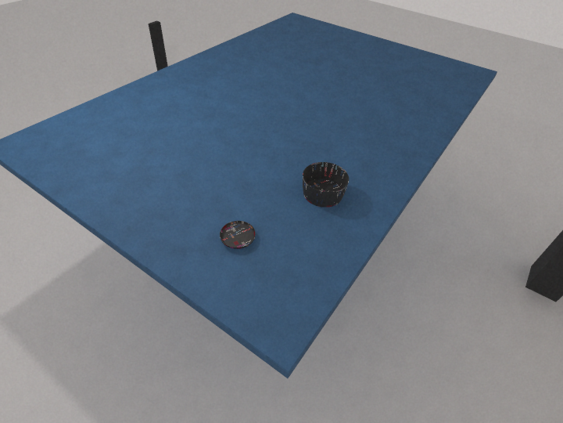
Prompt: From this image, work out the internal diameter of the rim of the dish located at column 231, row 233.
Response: 8.3 centimeters

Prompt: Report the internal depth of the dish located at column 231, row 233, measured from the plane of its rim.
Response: 1.1 centimeters

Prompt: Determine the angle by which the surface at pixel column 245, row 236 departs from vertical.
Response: 90 degrees

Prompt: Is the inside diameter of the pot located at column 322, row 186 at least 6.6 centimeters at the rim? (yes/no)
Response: yes

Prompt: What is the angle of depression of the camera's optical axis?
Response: 45 degrees

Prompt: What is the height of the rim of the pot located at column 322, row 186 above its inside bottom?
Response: 5.6 centimeters

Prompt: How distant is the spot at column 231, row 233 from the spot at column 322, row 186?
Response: 29.9 centimeters

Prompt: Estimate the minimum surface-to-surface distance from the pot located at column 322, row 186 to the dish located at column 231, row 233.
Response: 17.7 centimeters

